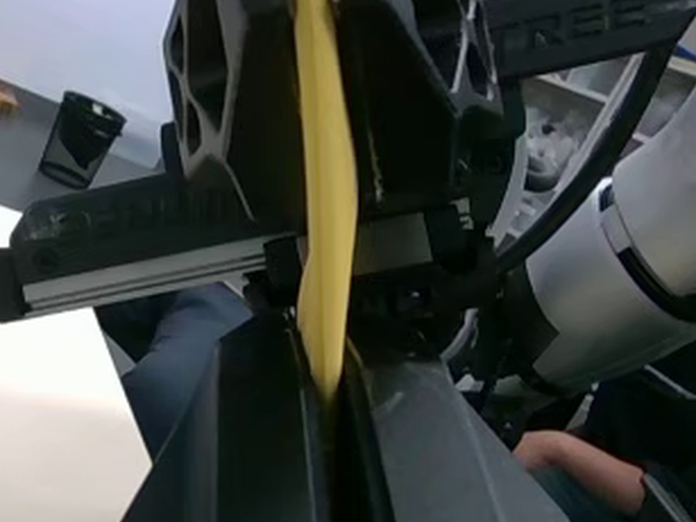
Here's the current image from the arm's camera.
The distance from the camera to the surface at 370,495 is 6.6 centimeters.
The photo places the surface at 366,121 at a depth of 8.5 centimeters.
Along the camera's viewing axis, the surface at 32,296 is 14.8 centimeters out.
